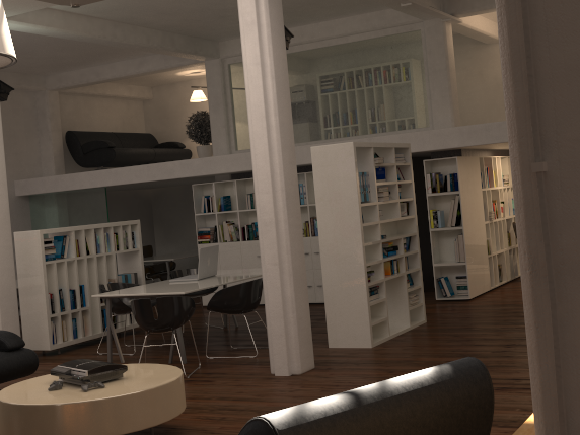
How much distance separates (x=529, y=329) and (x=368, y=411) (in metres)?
1.51

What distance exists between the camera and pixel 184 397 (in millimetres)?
8054

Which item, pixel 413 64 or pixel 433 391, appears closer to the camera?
pixel 433 391

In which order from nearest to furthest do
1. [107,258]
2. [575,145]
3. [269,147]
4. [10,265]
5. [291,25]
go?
[575,145], [269,147], [10,265], [107,258], [291,25]

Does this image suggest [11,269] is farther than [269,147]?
Yes

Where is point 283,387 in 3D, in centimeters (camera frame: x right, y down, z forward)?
(-7, 184, 980)

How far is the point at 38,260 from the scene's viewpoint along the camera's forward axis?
13416mm

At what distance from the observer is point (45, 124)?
810 inches

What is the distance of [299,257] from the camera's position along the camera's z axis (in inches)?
417

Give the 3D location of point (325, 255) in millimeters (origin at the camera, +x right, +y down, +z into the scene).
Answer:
(480, 498, 12019)

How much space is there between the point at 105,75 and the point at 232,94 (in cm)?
322

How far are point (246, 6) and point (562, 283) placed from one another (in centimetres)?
827

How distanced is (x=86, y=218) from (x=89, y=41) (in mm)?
5378

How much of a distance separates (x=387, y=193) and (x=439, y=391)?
27.4 feet

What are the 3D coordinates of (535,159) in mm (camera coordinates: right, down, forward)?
(720, -170, 2630)

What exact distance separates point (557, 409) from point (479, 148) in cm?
1390

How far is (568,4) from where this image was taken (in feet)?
8.47

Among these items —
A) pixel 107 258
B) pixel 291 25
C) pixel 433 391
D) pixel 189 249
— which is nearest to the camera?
pixel 433 391

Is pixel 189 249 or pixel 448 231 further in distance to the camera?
pixel 189 249

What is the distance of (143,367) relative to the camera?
8540mm

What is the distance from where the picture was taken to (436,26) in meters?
15.9

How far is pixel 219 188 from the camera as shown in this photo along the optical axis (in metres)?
18.0

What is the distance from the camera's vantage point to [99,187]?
739 inches
